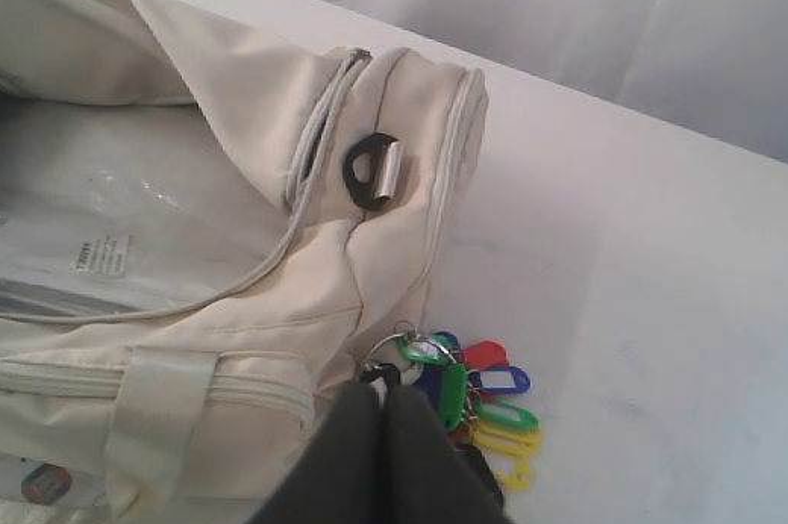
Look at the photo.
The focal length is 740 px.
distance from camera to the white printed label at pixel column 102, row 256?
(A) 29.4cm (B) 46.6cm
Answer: (B) 46.6cm
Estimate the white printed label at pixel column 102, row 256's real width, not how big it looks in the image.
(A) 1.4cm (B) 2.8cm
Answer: (B) 2.8cm
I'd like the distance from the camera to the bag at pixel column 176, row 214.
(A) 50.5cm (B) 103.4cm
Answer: (A) 50.5cm
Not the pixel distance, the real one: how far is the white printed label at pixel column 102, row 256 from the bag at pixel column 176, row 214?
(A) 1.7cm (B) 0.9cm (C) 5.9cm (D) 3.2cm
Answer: (C) 5.9cm
